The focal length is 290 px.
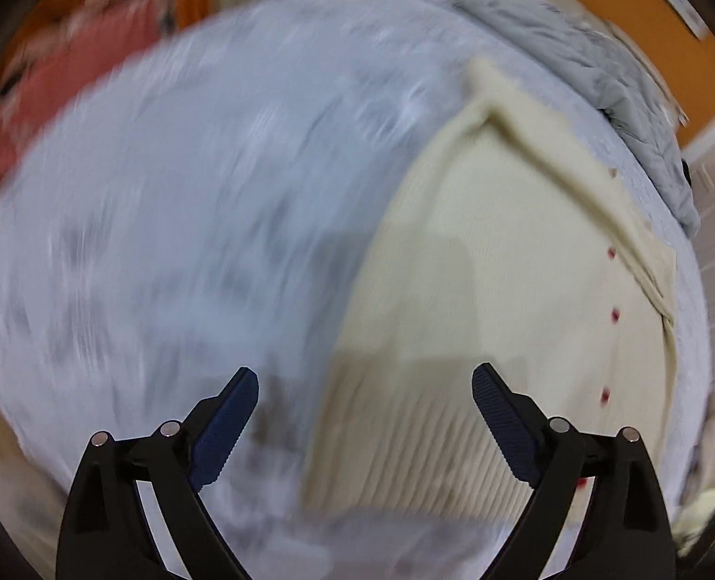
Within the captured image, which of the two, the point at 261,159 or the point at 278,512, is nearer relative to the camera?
the point at 278,512

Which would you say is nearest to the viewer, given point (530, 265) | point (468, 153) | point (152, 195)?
point (152, 195)

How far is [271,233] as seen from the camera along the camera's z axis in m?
0.154

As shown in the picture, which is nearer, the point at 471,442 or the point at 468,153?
the point at 471,442

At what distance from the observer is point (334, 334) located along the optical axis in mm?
146

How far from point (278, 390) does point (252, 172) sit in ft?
0.425

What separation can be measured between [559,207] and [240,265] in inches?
11.51

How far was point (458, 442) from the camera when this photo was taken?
14.1 cm

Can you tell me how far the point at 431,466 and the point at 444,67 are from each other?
1.381 feet

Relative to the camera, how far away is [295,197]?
6.46 inches

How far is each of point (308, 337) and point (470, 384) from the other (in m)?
0.096

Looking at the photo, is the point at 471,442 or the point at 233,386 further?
the point at 471,442

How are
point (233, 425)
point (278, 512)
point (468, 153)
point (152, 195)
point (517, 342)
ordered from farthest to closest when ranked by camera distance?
point (468, 153) → point (517, 342) → point (152, 195) → point (278, 512) → point (233, 425)

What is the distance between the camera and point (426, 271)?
16.7 centimetres

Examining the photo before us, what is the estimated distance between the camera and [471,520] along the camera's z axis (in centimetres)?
12.7

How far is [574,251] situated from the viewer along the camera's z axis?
0.219m

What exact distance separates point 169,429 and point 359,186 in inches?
6.52

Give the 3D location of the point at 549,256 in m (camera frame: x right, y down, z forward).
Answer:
(0.161, -0.028, 0.204)

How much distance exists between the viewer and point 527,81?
0.383 meters

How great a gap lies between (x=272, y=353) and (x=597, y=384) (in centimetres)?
26.4

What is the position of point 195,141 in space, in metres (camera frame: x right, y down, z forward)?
(-0.114, -0.104, 0.161)

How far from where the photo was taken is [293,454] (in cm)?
12.3

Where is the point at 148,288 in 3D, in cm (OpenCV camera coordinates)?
(-11.3, 0.0, 12.7)
